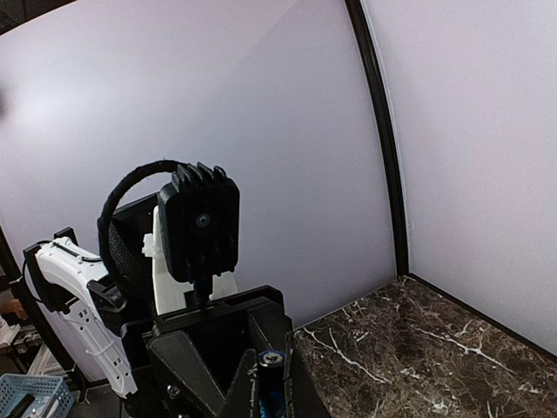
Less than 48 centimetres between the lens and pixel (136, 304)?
Yes

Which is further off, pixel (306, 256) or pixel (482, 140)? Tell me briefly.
Measured from the camera, the farther of pixel (306, 256) and pixel (482, 140) is pixel (306, 256).

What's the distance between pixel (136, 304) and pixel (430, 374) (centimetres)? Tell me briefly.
Between pixel (136, 304) and pixel (430, 374), the distance is 55.3 centimetres.

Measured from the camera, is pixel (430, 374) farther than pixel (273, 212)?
No

